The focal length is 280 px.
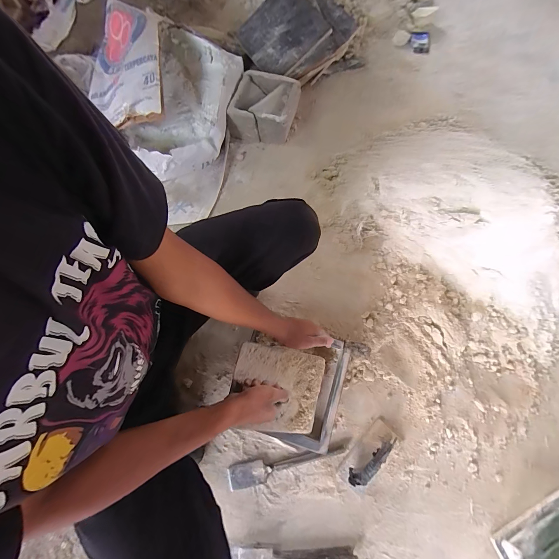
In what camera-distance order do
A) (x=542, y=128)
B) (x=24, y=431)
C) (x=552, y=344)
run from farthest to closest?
(x=542, y=128) > (x=552, y=344) > (x=24, y=431)

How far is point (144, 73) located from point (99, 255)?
0.810 m

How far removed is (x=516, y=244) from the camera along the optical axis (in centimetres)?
69.1

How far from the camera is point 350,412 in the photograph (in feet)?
2.497

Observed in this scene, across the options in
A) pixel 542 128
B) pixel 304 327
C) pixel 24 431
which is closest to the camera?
pixel 24 431

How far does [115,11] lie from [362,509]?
5.038 ft

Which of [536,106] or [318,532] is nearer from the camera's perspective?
[318,532]

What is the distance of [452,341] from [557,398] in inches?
14.33

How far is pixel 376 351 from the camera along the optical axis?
0.782 metres

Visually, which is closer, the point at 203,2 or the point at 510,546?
the point at 510,546

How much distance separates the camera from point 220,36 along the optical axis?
1.006 meters

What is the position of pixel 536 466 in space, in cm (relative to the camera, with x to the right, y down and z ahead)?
(66.7, 48.3, 73.1)

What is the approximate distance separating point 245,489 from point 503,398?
74.3cm

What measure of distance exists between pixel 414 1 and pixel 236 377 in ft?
5.029

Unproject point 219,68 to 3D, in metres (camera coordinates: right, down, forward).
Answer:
(-0.186, -0.656, 0.875)

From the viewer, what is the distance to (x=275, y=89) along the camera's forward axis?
0.910 m

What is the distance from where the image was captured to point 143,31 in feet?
2.615

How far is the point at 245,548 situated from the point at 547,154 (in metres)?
1.491

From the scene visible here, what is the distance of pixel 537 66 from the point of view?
104.9cm

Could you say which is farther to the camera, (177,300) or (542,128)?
(542,128)

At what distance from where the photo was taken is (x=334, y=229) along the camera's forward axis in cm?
87.9

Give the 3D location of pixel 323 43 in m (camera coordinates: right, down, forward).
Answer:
(0.142, -0.761, 0.911)

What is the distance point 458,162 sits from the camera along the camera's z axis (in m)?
0.770
